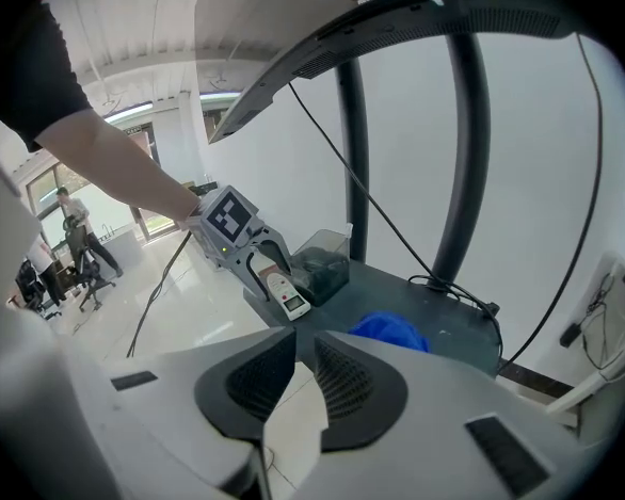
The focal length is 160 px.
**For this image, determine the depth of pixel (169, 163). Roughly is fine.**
89 in

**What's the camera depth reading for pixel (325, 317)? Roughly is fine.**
10 in

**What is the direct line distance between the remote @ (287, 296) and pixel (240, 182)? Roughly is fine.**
63 in

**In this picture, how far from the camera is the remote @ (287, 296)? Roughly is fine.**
11 in

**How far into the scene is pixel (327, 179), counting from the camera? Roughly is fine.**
31 in

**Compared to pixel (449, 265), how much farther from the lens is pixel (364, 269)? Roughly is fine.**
5 in

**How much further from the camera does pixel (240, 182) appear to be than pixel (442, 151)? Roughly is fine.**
44 in

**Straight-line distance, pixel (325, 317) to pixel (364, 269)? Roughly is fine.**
6 in

